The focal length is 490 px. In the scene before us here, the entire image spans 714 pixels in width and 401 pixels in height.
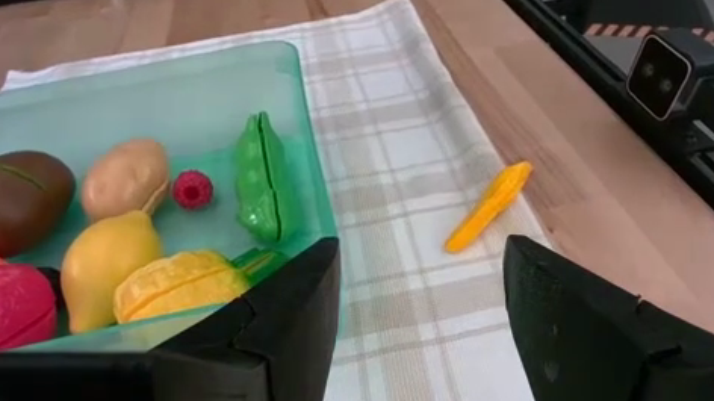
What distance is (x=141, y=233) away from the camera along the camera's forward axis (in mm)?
239

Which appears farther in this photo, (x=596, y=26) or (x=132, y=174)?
(x=596, y=26)

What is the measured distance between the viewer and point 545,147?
31.0 centimetres

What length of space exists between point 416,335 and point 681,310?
12.2 cm

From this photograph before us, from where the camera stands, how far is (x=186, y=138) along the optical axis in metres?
0.334

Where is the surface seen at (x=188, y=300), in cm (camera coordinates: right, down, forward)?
(-6.8, 4.0, 20.2)

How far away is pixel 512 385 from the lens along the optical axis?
20.2 cm

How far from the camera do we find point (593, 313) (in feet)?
0.227

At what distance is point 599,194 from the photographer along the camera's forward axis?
0.277m

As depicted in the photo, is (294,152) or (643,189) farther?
(294,152)

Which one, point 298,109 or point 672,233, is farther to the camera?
point 298,109

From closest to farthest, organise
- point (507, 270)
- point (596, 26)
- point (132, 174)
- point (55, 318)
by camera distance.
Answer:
1. point (507, 270)
2. point (55, 318)
3. point (132, 174)
4. point (596, 26)

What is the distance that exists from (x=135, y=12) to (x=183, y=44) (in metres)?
0.113

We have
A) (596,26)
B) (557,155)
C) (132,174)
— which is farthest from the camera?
(596,26)

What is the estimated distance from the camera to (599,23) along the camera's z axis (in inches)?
81.77

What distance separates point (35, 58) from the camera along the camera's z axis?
0.470 meters

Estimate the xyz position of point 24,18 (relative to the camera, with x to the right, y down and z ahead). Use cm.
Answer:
(-36.7, -20.1, 54.3)

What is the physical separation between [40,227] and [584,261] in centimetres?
28.8

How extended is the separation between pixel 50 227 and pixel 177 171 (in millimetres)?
77

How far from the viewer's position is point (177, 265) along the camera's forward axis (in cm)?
21.0

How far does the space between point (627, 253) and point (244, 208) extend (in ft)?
0.648

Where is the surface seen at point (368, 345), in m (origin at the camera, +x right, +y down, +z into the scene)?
(0.005, 0.066, 0.226)

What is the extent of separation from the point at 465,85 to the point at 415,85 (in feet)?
0.128
